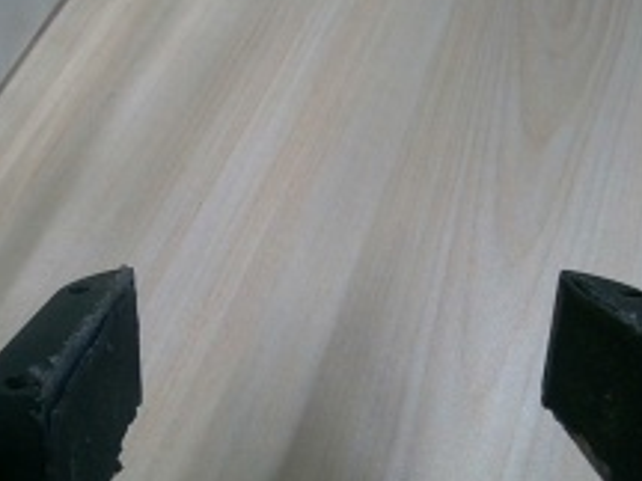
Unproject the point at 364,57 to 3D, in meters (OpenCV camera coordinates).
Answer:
(0.013, -0.055, 0.197)

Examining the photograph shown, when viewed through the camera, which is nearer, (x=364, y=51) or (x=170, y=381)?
(x=170, y=381)

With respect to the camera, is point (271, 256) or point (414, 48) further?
point (414, 48)

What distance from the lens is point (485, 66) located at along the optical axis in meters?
0.205

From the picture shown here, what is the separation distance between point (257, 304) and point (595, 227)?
0.099 m

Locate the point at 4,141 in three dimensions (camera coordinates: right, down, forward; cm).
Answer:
(-8.0, -2.5, 16.1)

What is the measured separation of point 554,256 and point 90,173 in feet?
0.406

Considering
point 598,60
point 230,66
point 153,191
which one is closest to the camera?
point 153,191

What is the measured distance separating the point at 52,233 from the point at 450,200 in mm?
104

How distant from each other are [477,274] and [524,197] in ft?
0.099

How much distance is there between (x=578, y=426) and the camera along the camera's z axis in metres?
0.089

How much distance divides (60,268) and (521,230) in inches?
4.72

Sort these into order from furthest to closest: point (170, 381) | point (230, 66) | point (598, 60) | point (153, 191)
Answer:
point (598, 60) → point (230, 66) → point (153, 191) → point (170, 381)

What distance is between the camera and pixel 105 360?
3.16 inches

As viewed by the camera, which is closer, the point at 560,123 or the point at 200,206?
the point at 200,206

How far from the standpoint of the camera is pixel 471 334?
6.36 inches

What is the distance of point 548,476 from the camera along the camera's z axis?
0.148m

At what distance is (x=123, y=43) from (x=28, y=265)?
72mm

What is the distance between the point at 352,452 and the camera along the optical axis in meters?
0.142

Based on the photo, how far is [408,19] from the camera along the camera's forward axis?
209mm

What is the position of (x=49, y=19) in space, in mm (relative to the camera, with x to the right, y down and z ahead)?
(-77, -62, 181)

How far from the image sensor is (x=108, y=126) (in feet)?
0.554

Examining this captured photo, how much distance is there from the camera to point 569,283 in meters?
0.092
